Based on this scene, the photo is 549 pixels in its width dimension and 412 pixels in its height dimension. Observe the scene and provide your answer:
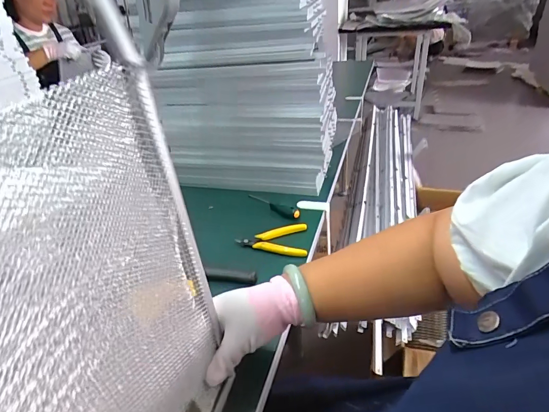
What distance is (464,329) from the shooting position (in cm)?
22.6

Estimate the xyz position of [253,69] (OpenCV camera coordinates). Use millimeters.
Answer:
(-37, -235, 615)

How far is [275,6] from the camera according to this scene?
1.747 ft

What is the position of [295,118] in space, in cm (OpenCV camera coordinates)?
(3.9, -15.9, 65.2)

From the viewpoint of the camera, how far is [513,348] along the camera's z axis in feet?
0.646

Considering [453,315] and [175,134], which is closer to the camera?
[453,315]

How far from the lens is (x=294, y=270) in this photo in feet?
1.316

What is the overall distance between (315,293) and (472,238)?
0.560 feet

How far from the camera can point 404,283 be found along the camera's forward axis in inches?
14.85

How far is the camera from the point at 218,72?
25.28 inches

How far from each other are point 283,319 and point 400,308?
128 millimetres

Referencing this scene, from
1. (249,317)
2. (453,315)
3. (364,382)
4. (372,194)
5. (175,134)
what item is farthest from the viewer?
(372,194)

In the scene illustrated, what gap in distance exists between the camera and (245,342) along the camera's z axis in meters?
0.368

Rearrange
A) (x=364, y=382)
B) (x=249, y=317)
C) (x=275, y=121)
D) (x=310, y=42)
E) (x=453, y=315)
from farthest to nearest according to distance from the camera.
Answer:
(x=275, y=121), (x=310, y=42), (x=364, y=382), (x=249, y=317), (x=453, y=315)

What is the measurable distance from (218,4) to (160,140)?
18.78 inches

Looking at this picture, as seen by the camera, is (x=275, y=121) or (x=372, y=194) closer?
(x=275, y=121)

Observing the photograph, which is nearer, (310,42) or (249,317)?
(249,317)

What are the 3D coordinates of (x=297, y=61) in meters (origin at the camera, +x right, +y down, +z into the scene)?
(0.039, -0.246, 0.608)

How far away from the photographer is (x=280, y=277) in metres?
0.401

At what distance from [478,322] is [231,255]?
421mm

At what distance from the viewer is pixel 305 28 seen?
1.889ft

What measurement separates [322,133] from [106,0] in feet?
1.547

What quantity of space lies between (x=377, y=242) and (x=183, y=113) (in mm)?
495
